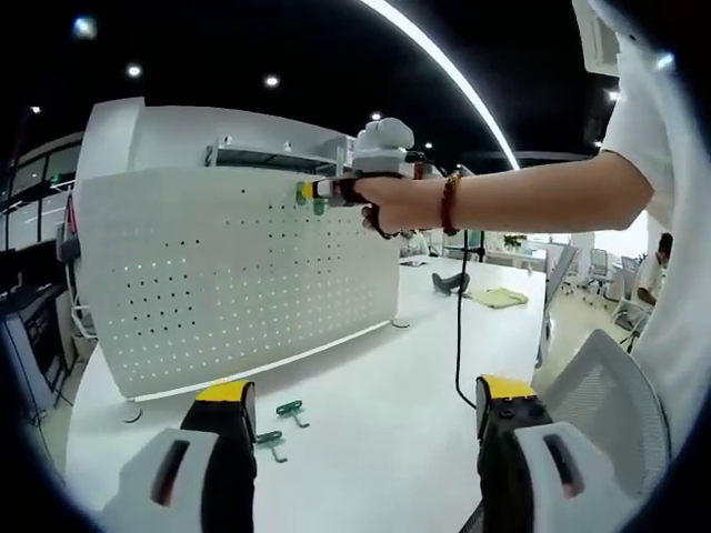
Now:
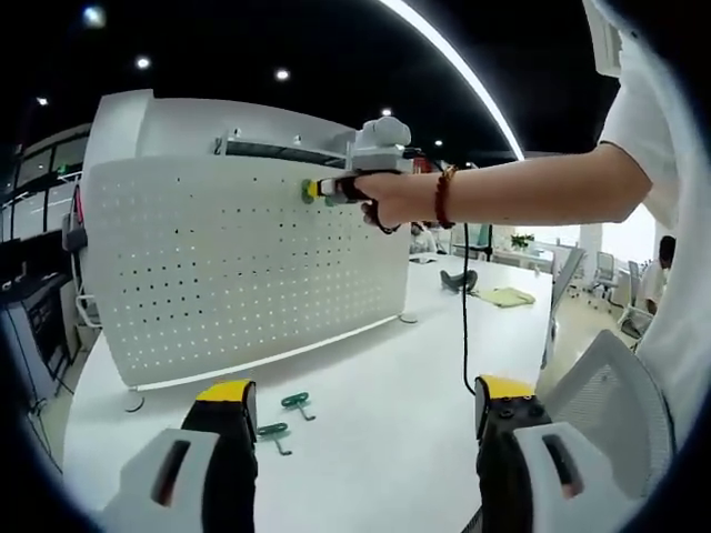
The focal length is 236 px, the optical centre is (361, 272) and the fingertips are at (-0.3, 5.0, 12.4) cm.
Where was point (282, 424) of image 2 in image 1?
[277, 432]
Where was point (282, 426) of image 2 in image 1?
[277, 434]
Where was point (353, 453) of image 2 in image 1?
[348, 458]
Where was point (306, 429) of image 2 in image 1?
[300, 436]
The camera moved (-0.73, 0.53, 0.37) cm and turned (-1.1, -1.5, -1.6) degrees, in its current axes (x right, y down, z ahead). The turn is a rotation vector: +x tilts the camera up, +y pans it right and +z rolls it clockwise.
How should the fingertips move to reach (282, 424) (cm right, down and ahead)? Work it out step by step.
Same point in image 1: (277, 432)
Lens distortion: too large to triangulate
Depth ≈ 24.5 cm
Right of the camera ≈ -10.2 cm
Down from the camera ≈ 19.7 cm
From the fingertips = (right, down, depth) − fingertips = (-10.2, 19.7, 24.5) − (-0.3, 5.0, 12.4) = (-9.9, 14.7, 12.1) cm
Between the fingers? no
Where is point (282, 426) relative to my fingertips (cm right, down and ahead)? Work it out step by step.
Same point in image 1: (277, 434)
Lens distortion: too large to triangulate
Depth ≈ 24.5 cm
Right of the camera ≈ -10.2 cm
Down from the camera ≈ 20.0 cm
From the fingertips = (right, down, depth) − fingertips = (-10.2, 20.0, 24.5) − (-0.3, 5.0, 12.4) = (-9.9, 15.0, 12.1) cm
Between the fingers? no
